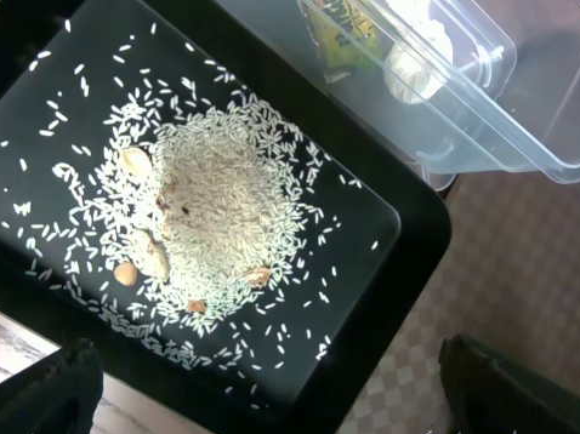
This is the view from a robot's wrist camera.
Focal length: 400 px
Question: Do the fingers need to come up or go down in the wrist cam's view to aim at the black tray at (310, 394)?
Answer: down

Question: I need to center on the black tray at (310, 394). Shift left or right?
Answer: right

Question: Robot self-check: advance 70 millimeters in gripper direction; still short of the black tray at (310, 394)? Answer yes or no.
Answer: yes

